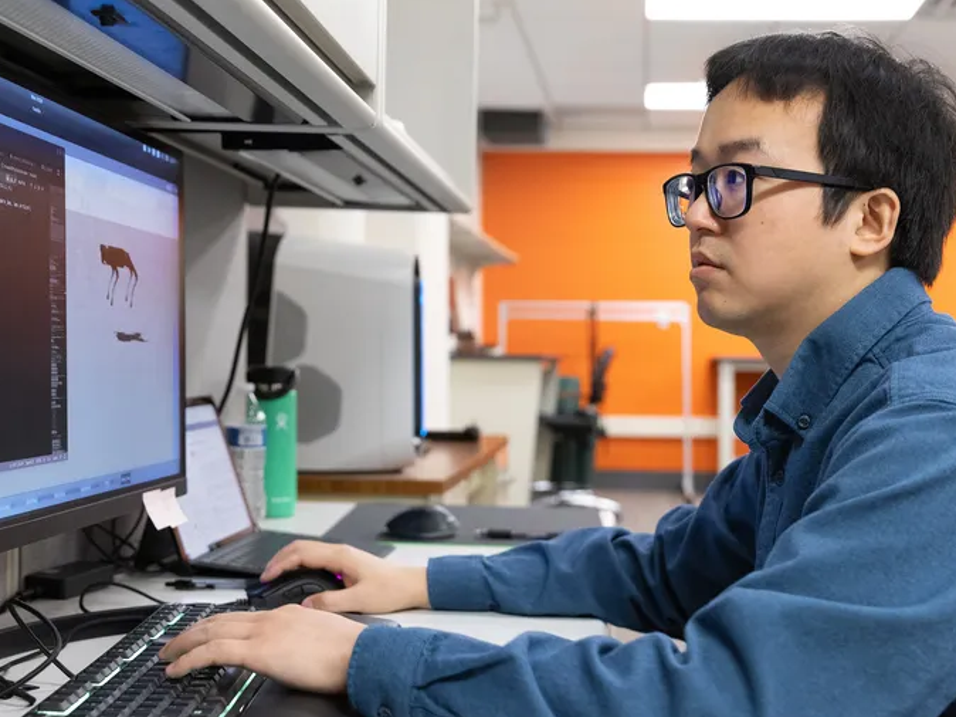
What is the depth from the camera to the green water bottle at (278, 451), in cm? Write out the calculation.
Edge pixels: (271, 365), (279, 518)
Actual size parallel to the image plane ≈ 25.0 cm
Size in the image = √((279 - 271)² + (518 - 365)²) = 153 px
Focal length ≈ 1020 px
Depth = focal length · actual size / size in the image = 1020 · 25.0 / 153 = 166.7 cm
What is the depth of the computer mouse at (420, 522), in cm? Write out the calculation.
Edge pixels: (384, 525), (459, 525)
Actual size parallel to the image plane ≈ 10.7 cm
Size in the image = 459 - 384 = 75 px
Depth = focal length · actual size / size in the image = 1020 · 10.7 / 75 = 145.5 cm
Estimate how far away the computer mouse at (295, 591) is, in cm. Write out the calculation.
Edge pixels: (249, 605), (334, 574)
Actual size parallel to the image plane ≈ 9.5 cm
Size in the image = √((334 - 249)² + (605 - 574)²) = 90 px
Depth = focal length · actual size / size in the image = 1020 · 9.5 / 90 = 107.7 cm
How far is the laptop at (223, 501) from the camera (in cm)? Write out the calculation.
Edge pixels: (187, 402), (284, 546)
Actual size parallel to the image plane ≈ 22.7 cm
Size in the image = √((284 - 187)² + (546 - 402)²) = 174 px
Depth = focal length · actual size / size in the image = 1020 · 22.7 / 174 = 133.1 cm
